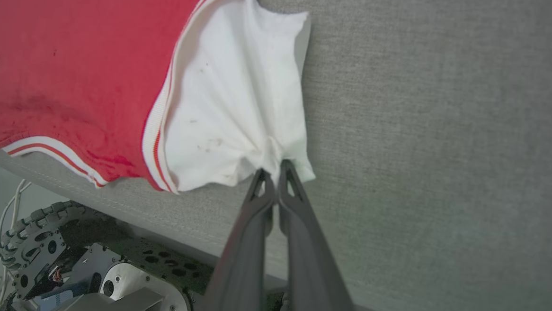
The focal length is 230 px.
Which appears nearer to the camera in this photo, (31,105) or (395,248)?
(395,248)

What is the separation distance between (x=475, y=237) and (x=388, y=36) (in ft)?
0.381

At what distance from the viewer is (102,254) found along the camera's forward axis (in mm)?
426

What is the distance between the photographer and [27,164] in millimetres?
220

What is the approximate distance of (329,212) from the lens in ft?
0.445

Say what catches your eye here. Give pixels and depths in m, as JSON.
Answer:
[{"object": "ridged wheel", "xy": [28, 232], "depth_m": 0.413}]

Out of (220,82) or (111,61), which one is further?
(111,61)

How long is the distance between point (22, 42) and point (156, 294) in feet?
1.251

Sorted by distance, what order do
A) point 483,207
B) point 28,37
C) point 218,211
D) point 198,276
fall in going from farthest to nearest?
point 198,276, point 28,37, point 218,211, point 483,207

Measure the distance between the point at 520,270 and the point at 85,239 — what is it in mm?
609

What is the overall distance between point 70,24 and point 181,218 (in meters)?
0.188

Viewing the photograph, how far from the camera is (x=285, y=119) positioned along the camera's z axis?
0.122 m

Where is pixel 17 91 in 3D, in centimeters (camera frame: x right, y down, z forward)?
(-24.2, -6.0, 20.3)

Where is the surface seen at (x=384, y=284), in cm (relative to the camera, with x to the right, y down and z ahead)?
(6.2, 7.4, 13.2)

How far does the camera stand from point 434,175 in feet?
0.400

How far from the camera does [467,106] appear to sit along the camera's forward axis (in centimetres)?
11.8

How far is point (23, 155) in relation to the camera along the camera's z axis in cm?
21.8

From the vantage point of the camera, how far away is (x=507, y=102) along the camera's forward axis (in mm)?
114
